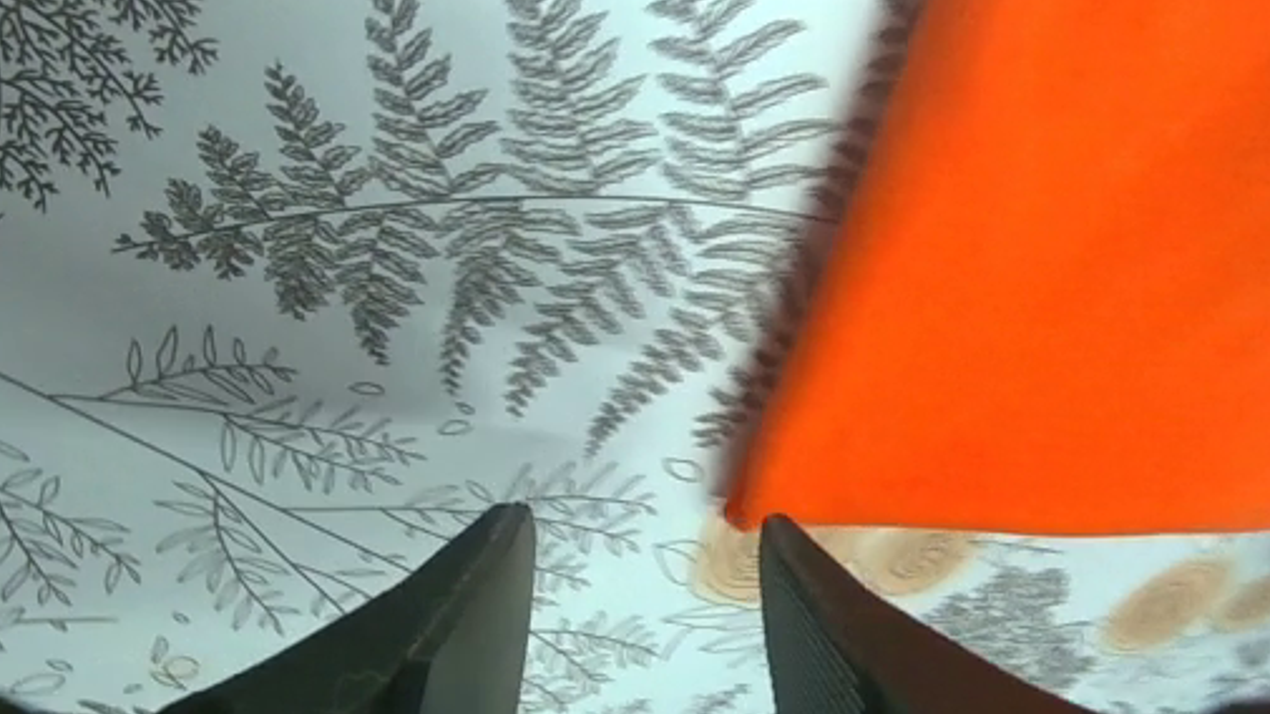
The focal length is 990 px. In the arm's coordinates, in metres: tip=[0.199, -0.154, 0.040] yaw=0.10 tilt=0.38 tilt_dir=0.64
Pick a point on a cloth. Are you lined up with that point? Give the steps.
Cloth: at (1145, 282)
Spot straight below the gripper: (582, 408)
Gap right in the image ≈ 0.103 m
Gap up in the image ≈ 0.014 m
Image right, in the arm's axes = (cos(yaw), sin(yaw)) = (cos(0.10), sin(0.10)) = (0.995, 0.100)
Image up, in the arm's axes = (-sin(yaw), cos(yaw)) = (-0.100, 0.995)
Move = gap right · image right + gap up · image up = 0.103 · (0.995, 0.100) + 0.014 · (-0.100, 0.995) = (0.101, 0.024) m
New position = tip + move = (0.199, -0.154) + (0.101, 0.024) = (0.300, -0.130) m
Length of the move = √(0.101² + 0.024²) = 0.104 m
Lined up (within 0.02 m)? 0.104 ≥ 0.02, so no
